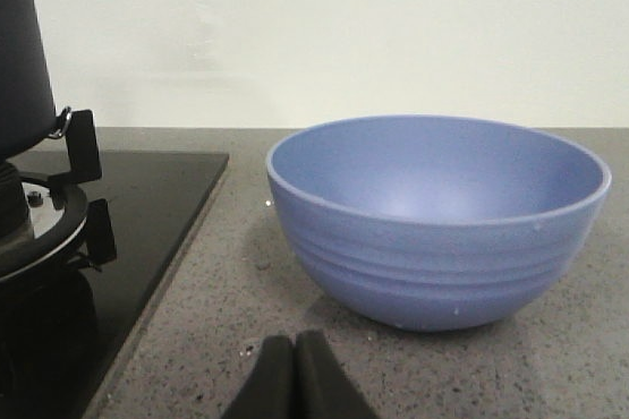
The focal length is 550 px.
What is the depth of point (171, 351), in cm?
24.8
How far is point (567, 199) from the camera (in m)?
0.25
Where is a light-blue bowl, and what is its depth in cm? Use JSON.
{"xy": [435, 223], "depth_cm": 19.0}
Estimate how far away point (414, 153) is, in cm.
33.0
